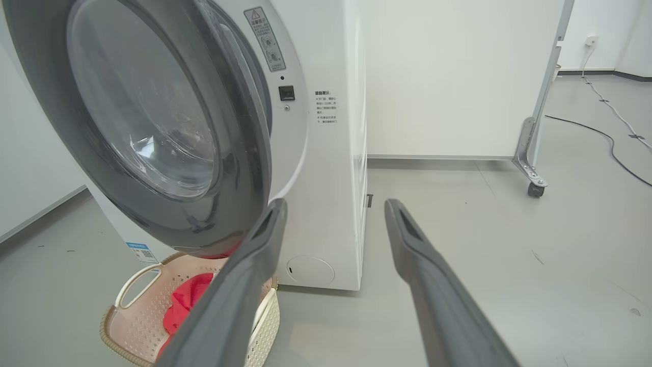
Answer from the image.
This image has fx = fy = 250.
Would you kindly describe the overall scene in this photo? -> A white front-loading washing machine stands on a grey floor with its round door open. Below the door is a cream basket holding a red item that looks like cloth, and two grey gripper fingers reach in from the bottom edge. Behind them are a white panel on a wheeled metal stand and some cables on the floor.
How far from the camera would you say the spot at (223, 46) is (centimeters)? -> 20.4
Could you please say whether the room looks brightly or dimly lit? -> It looks brightly lit.
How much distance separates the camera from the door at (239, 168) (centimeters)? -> 27.2
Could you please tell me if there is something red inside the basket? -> Yes, there is.
